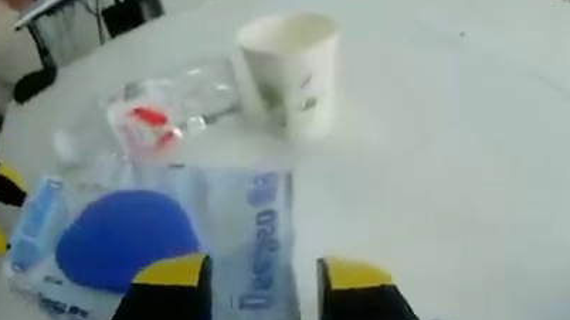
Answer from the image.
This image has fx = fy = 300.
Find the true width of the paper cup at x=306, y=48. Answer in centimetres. 6
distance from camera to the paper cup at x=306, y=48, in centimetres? 18
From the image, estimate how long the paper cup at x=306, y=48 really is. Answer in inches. 4
